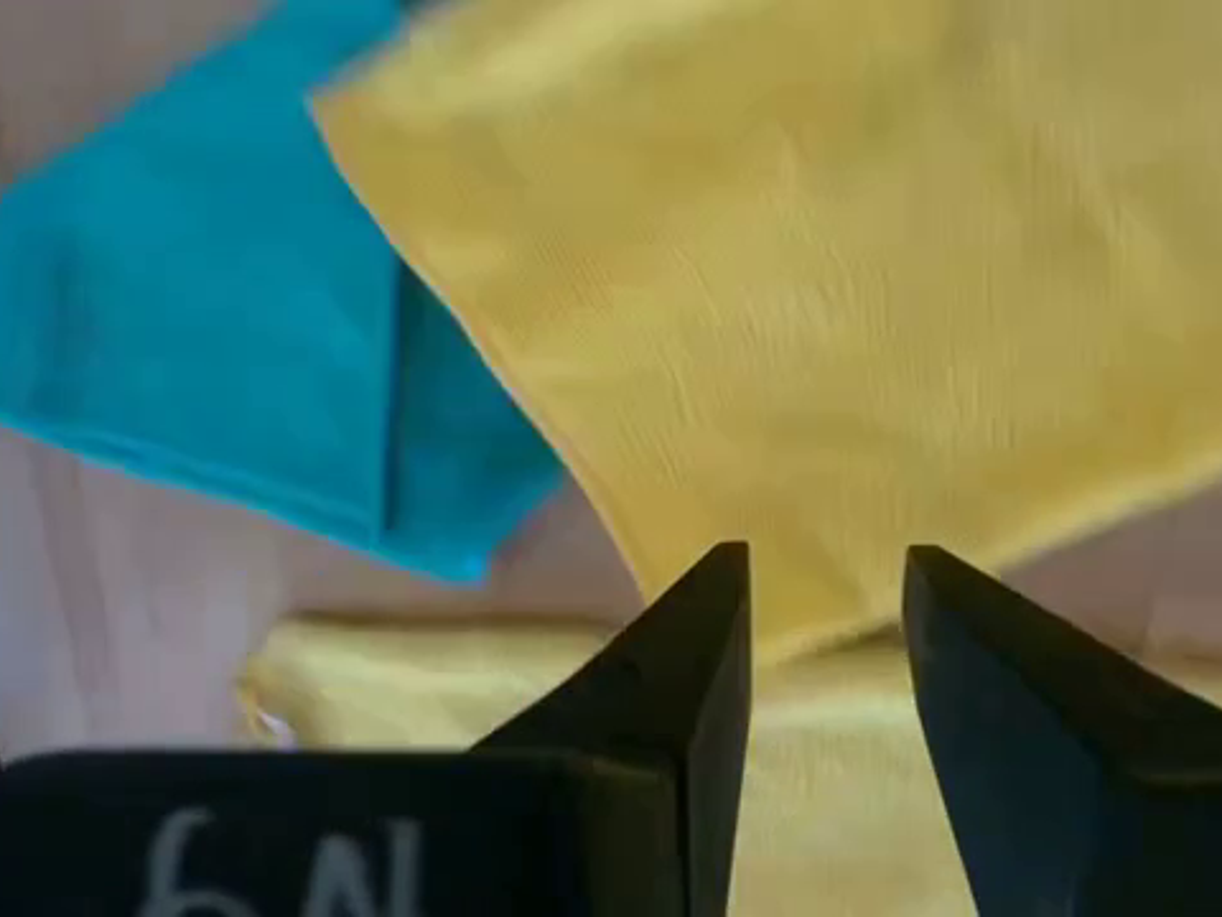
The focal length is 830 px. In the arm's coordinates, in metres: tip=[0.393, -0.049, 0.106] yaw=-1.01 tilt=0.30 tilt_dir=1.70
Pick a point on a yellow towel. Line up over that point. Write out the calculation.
Yellow towel: pixel (355, 686)
Going straight down, the gripper lands at: (815, 596)
Offset right in the image ≈ -0.185 m
Offset up in the image ≈ -0.105 m
Image right, in the arm's axes = (cos(yaw), sin(yaw)) = (cos(-1.01), sin(-1.01)) = (0.532, -0.847)
Image up, in the arm's axes = (-sin(yaw), cos(yaw)) = (0.847, 0.532)
Move = offset right × image right + offset up × image up = -0.185 × (0.532, -0.847) + (-0.105) × (0.847, 0.532) = (-0.187, 0.101) m
New position = tip + move = (0.393, -0.049) + (-0.187, 0.101) = (0.206, 0.052) m
Distance to move = √((-0.187)² + 0.101²) = 0.213 m
Lined up before moving (within 0.02 m)? 0.213 ≥ 0.02, so no
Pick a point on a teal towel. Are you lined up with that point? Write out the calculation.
Teal towel: pixel (179, 314)
Going straight down, the gripper lands at: (815, 596)
Offset right in the image ≈ -0.230 m
Offset up in the image ≈ 0.025 m
Image right, in the arm's axes = (cos(yaw), sin(yaw)) = (cos(-1.01), sin(-1.01)) = (0.532, -0.847)
Image up, in the arm's axes = (-sin(yaw), cos(yaw)) = (0.847, 0.532)
Move = offset right × image right + offset up × image up = -0.230 × (0.532, -0.847) + 0.025 × (0.847, 0.532) = (-0.101, 0.208) m
New position = tip + move = (0.393, -0.049) + (-0.101, 0.208) = (0.292, 0.159) m
Distance to move = √((-0.101)² + 0.208²) = 0.231 m
Lined up (within 0.02 m)? 0.231 ≥ 0.02, so no
